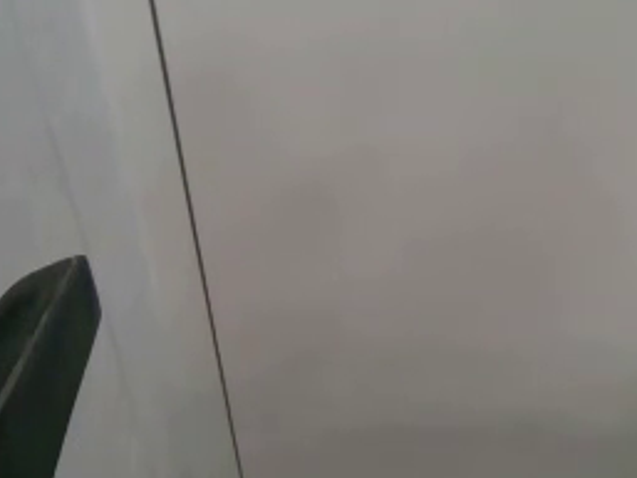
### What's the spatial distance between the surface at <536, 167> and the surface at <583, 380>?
Close to 21.0 centimeters.

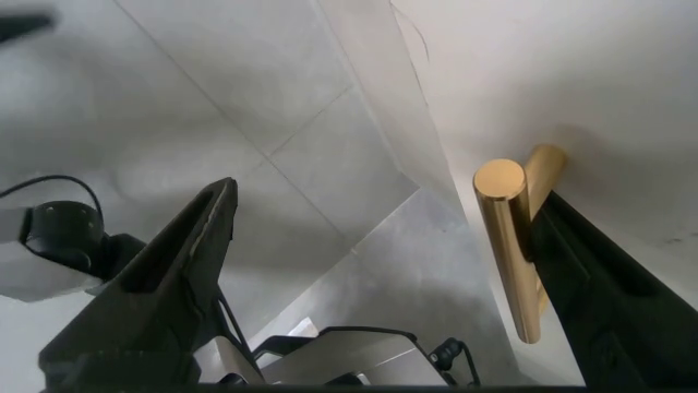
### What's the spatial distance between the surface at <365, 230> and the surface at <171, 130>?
Close to 51.5 centimeters.

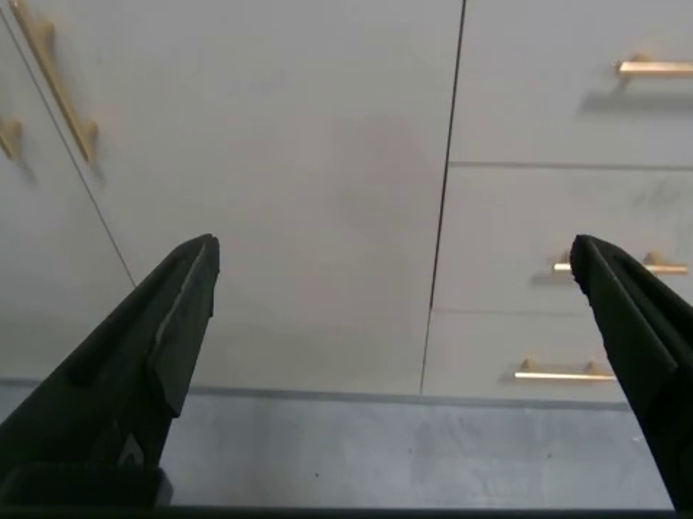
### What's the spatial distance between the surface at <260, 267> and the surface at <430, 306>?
Close to 23.2 centimeters.

